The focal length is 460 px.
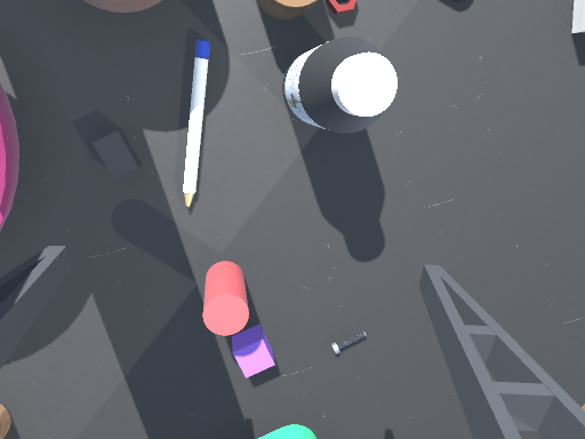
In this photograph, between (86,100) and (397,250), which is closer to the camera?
(86,100)

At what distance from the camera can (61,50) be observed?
30.8 cm

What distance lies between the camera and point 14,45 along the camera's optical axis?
30.3 cm

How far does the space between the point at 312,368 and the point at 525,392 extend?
322mm

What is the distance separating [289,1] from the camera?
27.8 centimetres

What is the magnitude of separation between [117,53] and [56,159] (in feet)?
0.281

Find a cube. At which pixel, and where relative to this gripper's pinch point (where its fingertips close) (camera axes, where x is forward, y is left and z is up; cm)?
(253, 351), offset (22.3, 1.7, -8.9)

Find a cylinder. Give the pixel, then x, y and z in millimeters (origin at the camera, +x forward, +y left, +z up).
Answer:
[225,298], at (304, 44, -52)

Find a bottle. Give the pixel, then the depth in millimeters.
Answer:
(339, 85), 222 millimeters

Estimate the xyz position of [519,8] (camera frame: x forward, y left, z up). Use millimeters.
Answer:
(347, -170, 158)

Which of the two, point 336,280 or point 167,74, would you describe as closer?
point 167,74

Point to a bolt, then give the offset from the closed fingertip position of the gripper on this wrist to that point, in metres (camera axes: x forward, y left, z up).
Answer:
(347, 342), offset (0.255, -0.061, -0.090)

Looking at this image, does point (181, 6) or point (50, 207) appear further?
point (50, 207)

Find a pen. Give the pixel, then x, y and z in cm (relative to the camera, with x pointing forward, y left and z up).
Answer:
(195, 119), at (32.4, 6.8, 7.0)

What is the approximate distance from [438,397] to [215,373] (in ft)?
0.680

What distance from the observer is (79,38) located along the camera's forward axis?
1.010 feet

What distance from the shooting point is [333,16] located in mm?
328

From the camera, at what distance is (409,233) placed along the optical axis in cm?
38.1

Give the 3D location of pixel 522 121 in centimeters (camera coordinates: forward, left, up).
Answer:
(37.1, -18.5, 7.8)

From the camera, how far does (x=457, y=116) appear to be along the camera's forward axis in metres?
0.361

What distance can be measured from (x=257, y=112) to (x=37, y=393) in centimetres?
28.2

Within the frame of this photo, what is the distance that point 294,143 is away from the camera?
0.347m
